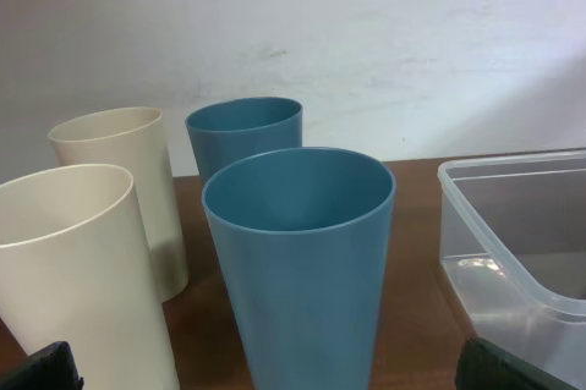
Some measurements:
[INFO] fingertip proximity the tall blue plastic cup near (299,201) or the container near (521,201): the tall blue plastic cup
